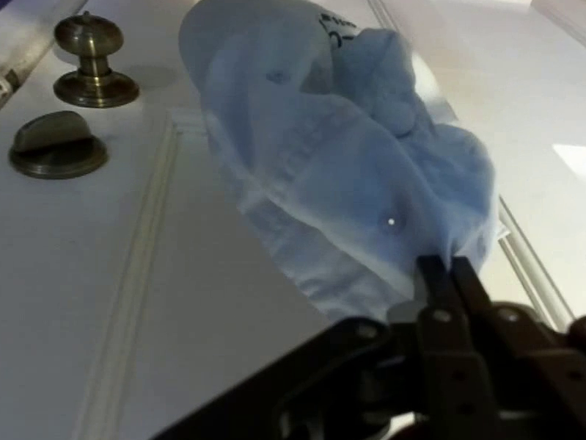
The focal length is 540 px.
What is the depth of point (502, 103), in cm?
63.2
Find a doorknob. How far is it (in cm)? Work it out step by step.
Location: (92, 86)
Opposite edges: (96, 15), (96, 107)
Apparent size = 107 − 15 = 92 px
Actual size ≈ 7.4 cm
Depth = focal length × actual size ÷ apparent size = 540 × 7.4 ÷ 92 = 43.4 cm
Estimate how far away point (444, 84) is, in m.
0.652
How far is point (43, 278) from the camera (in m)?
0.312
